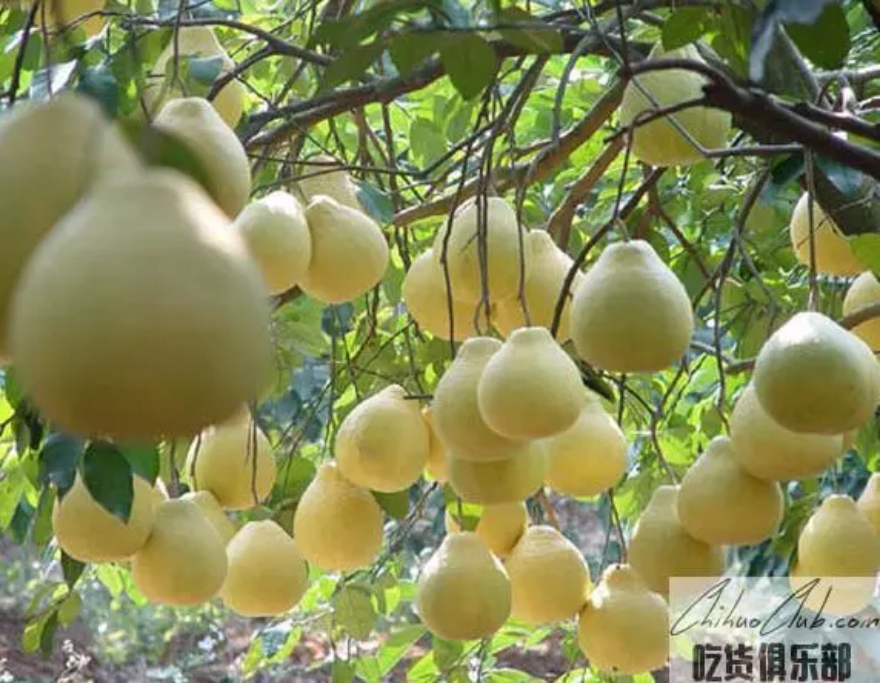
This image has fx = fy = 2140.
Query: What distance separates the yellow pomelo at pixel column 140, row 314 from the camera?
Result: Approximately 1.39 metres
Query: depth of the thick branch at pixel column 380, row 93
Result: Approximately 2.93 metres
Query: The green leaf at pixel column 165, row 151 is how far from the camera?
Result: Approximately 1.53 metres
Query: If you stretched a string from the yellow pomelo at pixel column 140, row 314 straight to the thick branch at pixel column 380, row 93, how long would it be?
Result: Approximately 1.58 metres
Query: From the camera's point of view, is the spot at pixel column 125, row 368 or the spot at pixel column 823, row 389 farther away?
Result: The spot at pixel column 823, row 389
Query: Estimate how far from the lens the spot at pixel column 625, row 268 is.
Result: Approximately 2.28 metres
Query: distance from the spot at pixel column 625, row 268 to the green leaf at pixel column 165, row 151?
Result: Approximately 0.85 metres
